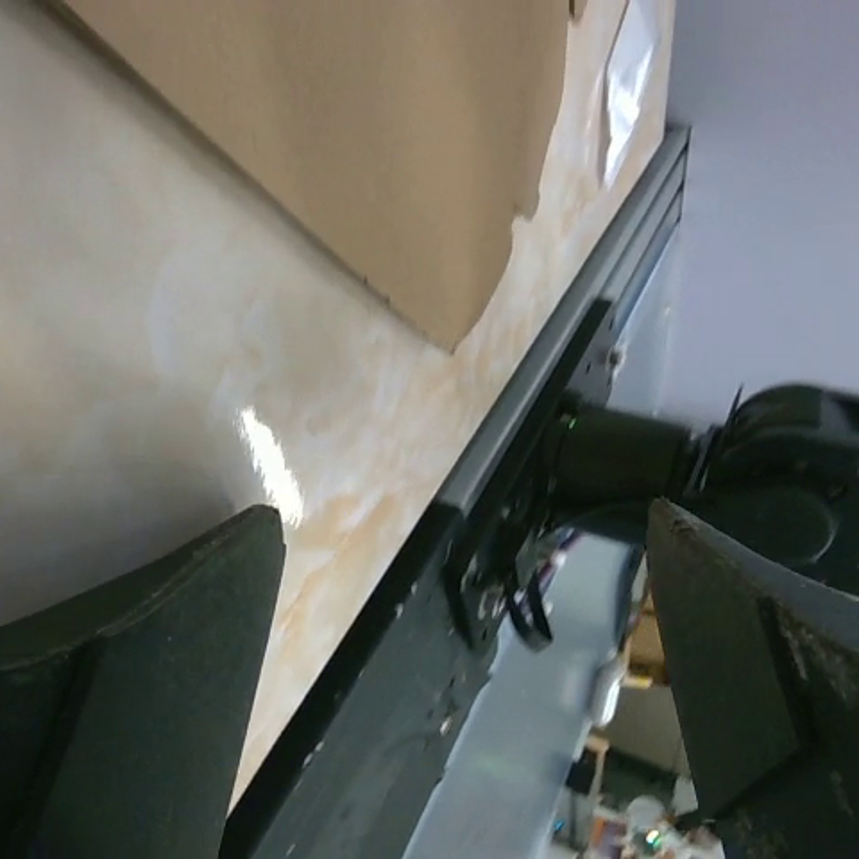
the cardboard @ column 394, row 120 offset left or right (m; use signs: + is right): -0.017
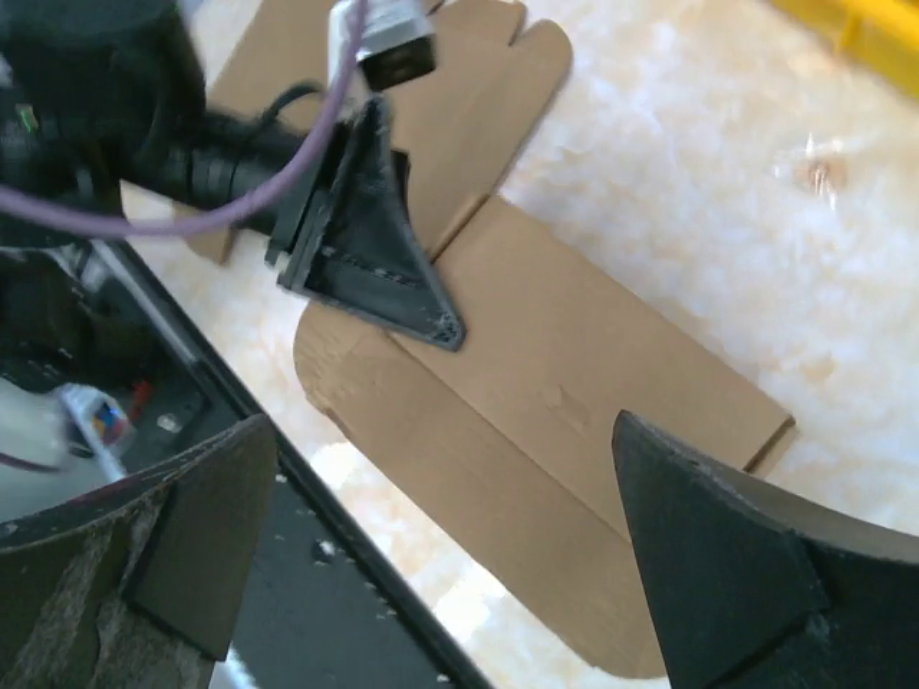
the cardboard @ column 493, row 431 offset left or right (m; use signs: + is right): 0.019
